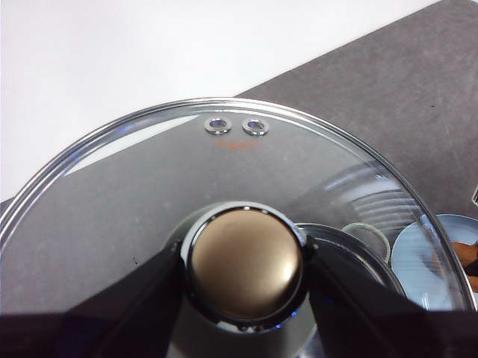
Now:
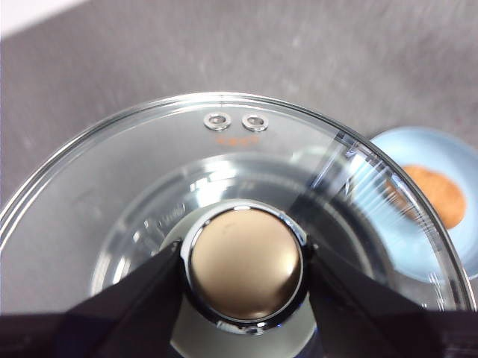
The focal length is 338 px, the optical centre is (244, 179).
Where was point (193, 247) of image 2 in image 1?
moved
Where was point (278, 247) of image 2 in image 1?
moved
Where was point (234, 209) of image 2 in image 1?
moved
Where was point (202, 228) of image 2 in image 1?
moved
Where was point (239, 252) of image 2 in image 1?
moved
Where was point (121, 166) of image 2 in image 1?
hidden
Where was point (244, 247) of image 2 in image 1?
moved
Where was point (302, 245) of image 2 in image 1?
on the gripper
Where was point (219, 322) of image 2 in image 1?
moved
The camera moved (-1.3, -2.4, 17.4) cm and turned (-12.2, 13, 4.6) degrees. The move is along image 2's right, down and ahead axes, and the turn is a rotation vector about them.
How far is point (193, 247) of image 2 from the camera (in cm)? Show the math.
Same point in image 1: it moved, so can't triangulate
Depth by eye ≈ 11.1 cm
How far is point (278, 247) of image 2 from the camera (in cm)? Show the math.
Same point in image 1: it moved, so can't triangulate
Depth by eye ≈ 10.9 cm
